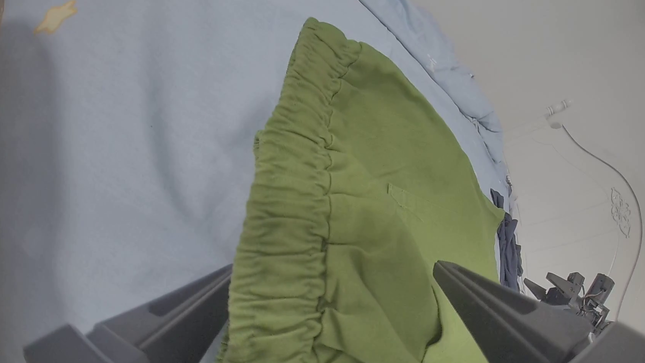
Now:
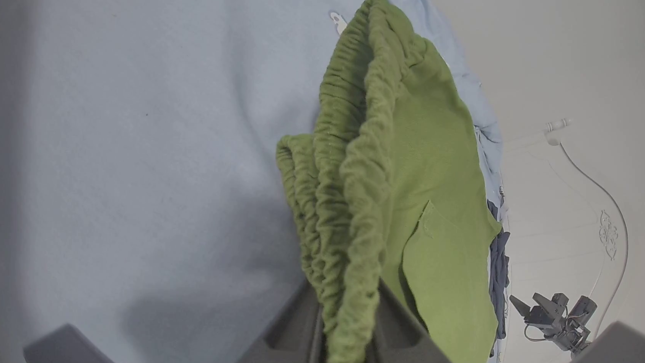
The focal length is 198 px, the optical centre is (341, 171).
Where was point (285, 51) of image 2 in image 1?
[261, 68]
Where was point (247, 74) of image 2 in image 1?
[230, 90]
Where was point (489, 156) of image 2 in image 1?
[490, 145]
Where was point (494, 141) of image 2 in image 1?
[493, 130]
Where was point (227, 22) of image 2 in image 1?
[212, 51]
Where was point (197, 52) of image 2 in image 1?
[191, 77]
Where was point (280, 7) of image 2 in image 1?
[256, 31]
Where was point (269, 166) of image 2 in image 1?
[249, 157]
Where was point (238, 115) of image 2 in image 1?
[224, 121]
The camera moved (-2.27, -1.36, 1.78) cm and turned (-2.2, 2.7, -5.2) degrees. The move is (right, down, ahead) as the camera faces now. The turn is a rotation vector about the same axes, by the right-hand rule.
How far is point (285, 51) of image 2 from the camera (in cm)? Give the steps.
Match in image 1: (261, 68)
Lens distortion: too large to triangulate
Depth by eye ≈ 9.7 cm
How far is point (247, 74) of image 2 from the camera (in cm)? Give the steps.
Match in image 1: (230, 90)
Lens distortion: too large to triangulate
Depth by eye ≈ 7.8 cm
